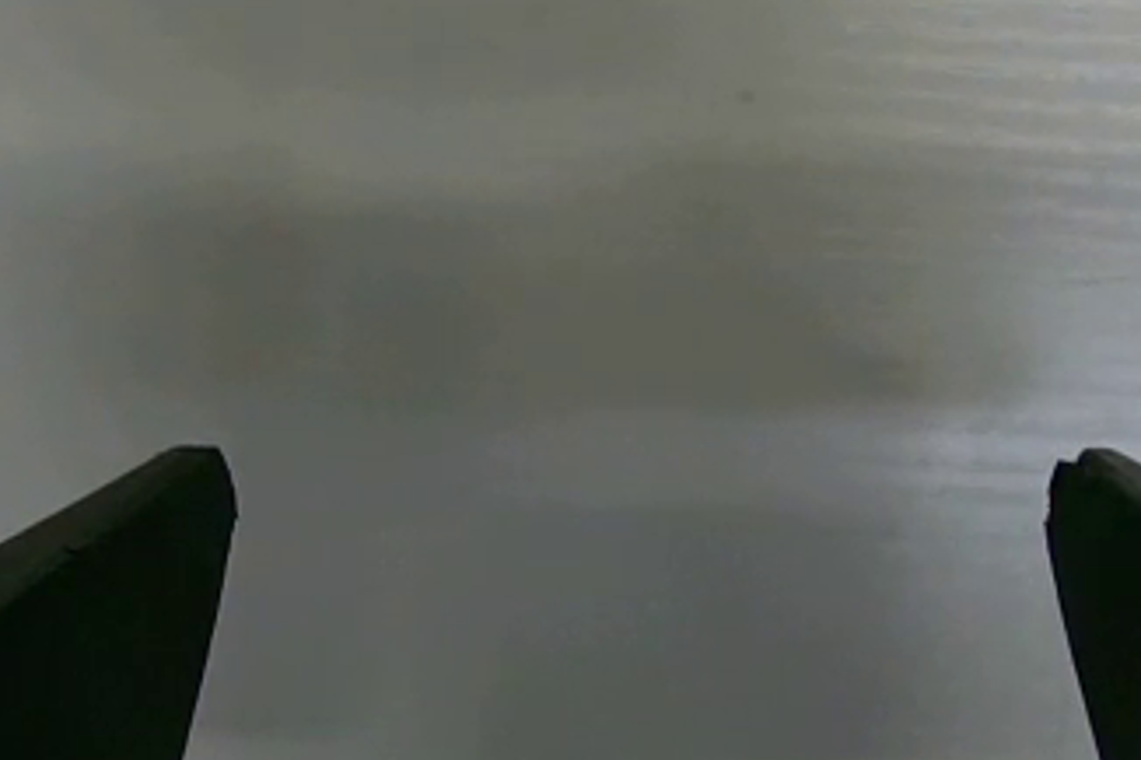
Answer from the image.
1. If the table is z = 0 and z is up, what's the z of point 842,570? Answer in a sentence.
Point 842,570 is 0.0 inches above the table.
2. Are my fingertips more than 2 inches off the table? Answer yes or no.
No.
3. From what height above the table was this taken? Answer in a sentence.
The lens's height over the table is 6.9 inches.
